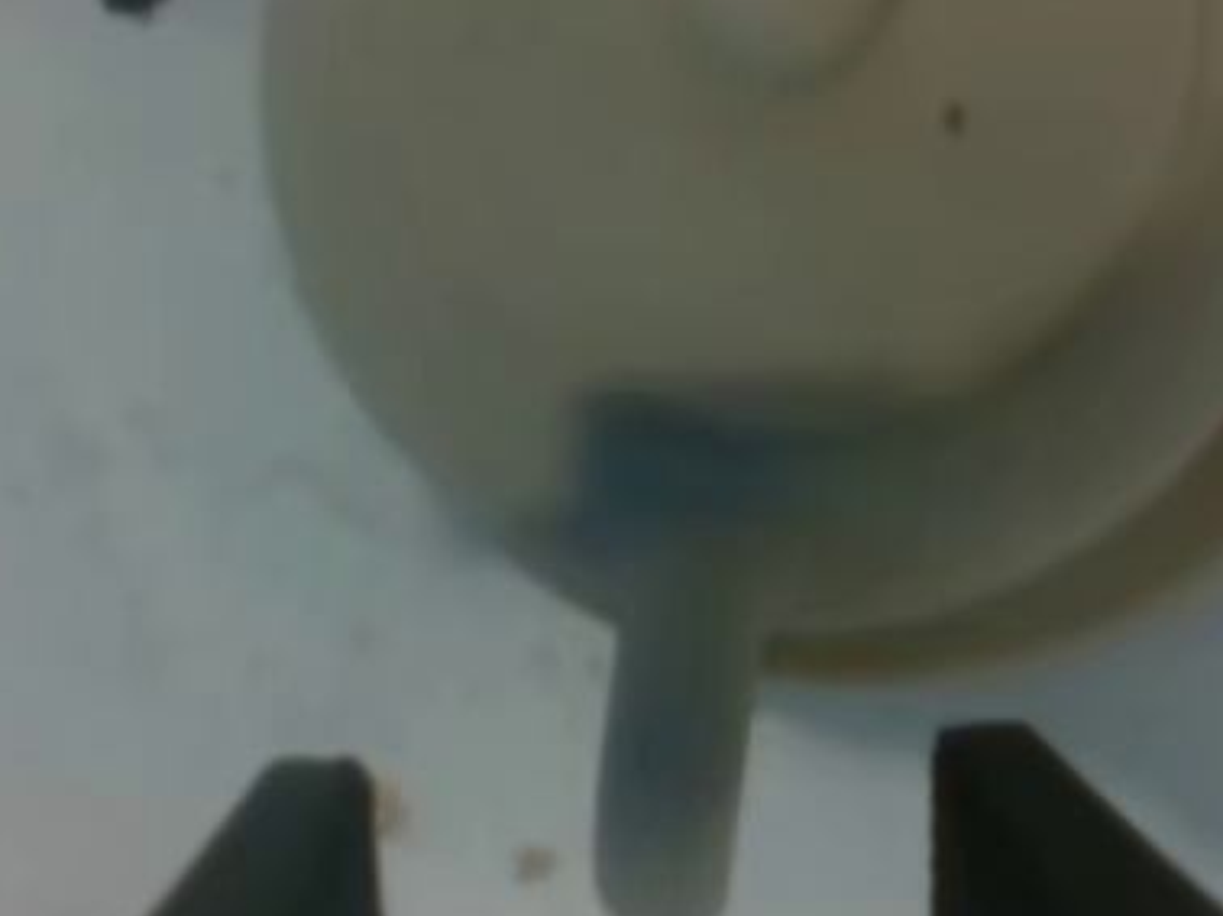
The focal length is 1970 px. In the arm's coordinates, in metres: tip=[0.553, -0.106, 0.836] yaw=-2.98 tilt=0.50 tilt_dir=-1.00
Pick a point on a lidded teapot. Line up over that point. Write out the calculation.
Lidded teapot: pixel (813, 37)
Going straight down, the gripper lands at: (667, 751)
Offset right in the image ~ 0.012 m
Offset up in the image ~ 0.051 m
Image right, in the arm's axes = (cos(yaw), sin(yaw)) = (cos(-2.98), sin(-2.98)) = (-0.987, -0.161)
Image up, in the arm's axes = (-sin(yaw), cos(yaw)) = (0.161, -0.987)
Move = offset right * image right + offset up * image up = 0.012 * (-0.987, -0.161) + 0.051 * (0.161, -0.987) = (-0.004, -0.052) m
New position = tip + move = (0.553, -0.106) + (-0.004, -0.052) = (0.549, -0.158) m
Length of the move = sqrt((-0.004)**2 + (-0.052)**2) = 0.052 m
Lined up already (within 0.02 m)? 0.052 >= 0.02, so no
